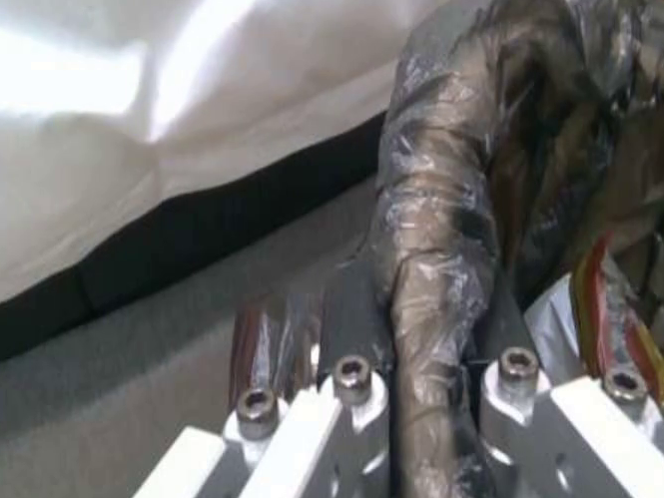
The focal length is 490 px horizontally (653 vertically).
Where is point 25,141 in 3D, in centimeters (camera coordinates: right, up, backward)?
(-12.3, 3.3, -20.6)

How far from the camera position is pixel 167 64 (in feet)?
0.72

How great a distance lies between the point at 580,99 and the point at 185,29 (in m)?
0.16

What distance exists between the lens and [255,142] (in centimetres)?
27.9

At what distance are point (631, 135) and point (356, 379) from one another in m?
0.12

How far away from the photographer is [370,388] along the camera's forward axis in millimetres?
99

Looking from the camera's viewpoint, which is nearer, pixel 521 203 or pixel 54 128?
pixel 521 203

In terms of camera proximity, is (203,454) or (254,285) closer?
(203,454)

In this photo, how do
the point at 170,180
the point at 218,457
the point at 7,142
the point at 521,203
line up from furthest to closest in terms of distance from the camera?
1. the point at 170,180
2. the point at 7,142
3. the point at 521,203
4. the point at 218,457

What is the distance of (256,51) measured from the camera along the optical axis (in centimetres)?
24.1

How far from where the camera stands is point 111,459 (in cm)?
42.8

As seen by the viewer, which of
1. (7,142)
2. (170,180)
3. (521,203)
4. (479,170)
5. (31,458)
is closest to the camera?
(479,170)

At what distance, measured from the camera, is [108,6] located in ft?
0.65

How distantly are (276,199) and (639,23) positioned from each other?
0.33m

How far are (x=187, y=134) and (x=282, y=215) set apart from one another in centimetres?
21.0

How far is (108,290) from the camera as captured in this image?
40.8 cm

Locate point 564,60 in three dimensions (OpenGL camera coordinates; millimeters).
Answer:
(73, 44, -148)

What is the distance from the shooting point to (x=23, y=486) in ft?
1.34

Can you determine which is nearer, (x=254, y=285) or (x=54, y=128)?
(x=54, y=128)

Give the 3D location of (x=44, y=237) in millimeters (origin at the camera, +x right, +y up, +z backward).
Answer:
(-136, 4, -242)

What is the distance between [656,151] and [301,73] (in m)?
0.17

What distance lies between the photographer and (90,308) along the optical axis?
40.8 centimetres

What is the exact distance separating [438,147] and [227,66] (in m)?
0.14
